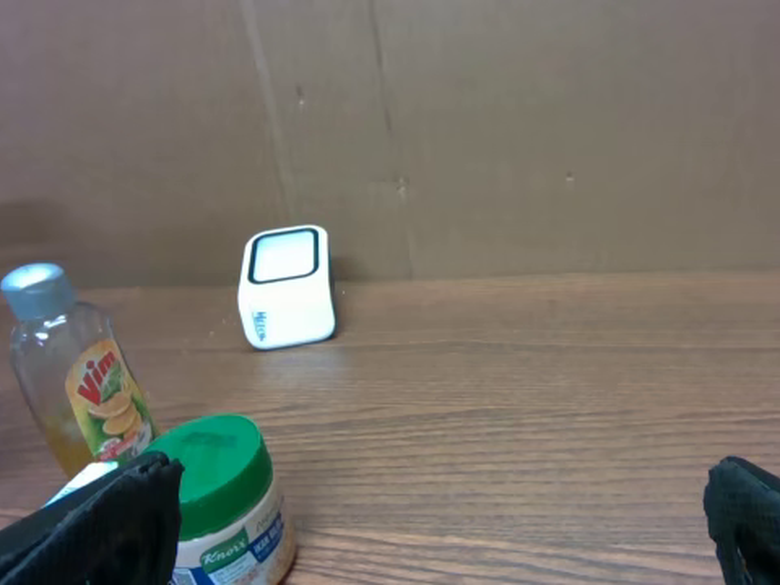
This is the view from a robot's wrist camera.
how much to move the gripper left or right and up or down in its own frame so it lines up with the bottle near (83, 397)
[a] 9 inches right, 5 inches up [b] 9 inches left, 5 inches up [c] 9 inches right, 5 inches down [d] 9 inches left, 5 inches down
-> d
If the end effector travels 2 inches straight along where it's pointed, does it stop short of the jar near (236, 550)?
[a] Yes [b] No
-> a
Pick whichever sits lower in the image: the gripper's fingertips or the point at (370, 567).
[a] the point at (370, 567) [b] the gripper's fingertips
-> a
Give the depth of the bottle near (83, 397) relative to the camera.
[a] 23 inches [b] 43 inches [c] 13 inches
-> c
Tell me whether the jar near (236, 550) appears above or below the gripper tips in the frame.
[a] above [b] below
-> b
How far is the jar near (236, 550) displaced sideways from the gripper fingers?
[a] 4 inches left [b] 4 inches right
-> a
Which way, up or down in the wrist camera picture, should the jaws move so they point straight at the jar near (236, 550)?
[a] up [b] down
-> b
